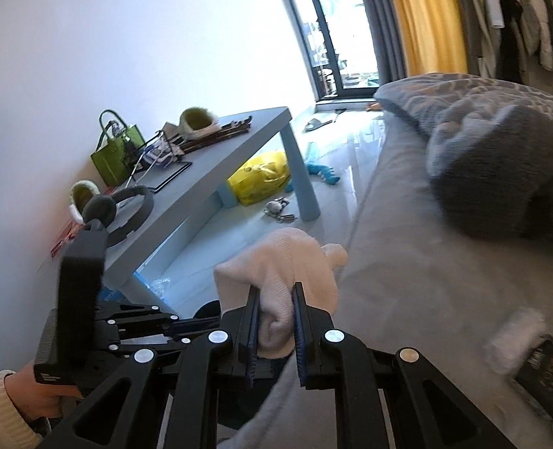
Question: For this image, determine the depth of the white sock located at (281, 272). A rough figure will do. Reply in plain English.
Answer: The z-distance from the camera to the white sock located at (281, 272) is 12 centimeters.

Question: For this image, determine the depth of the spot at (462, 136). A rough figure will do. Reply in plain English.
Answer: The z-distance from the camera to the spot at (462, 136) is 17 centimeters.

Question: For this image, determine the depth of the spot at (287, 40). A rough figure will do. Reply in plain English.
Answer: The z-distance from the camera to the spot at (287, 40) is 158 centimeters.

Question: For this image, determine the depth of the spot at (246, 103). A rough figure will do. Reply in plain English.
Answer: The z-distance from the camera to the spot at (246, 103) is 134 centimeters.

Question: For this image, determine the depth of the spot at (229, 296). A rough figure will do. Reply in plain English.
Answer: The z-distance from the camera to the spot at (229, 296) is 12 centimeters.

Question: For this image, determine the depth of the spot at (202, 324). A rough figure will do. Reply in plain English.
Answer: The z-distance from the camera to the spot at (202, 324) is 21 centimeters.

Question: How much distance lies between the white sock located at (281, 272) and the spot at (462, 136), point to point? A rough figure will do. Reply in plain English.
Answer: Straight-line distance, the white sock located at (281, 272) to the spot at (462, 136): 21 centimeters.

Question: Camera-to-spot at (239, 362) range? A rough figure will do. Reply in plain English.
Answer: Looking through the camera, the spot at (239, 362) is about 7 centimeters away.

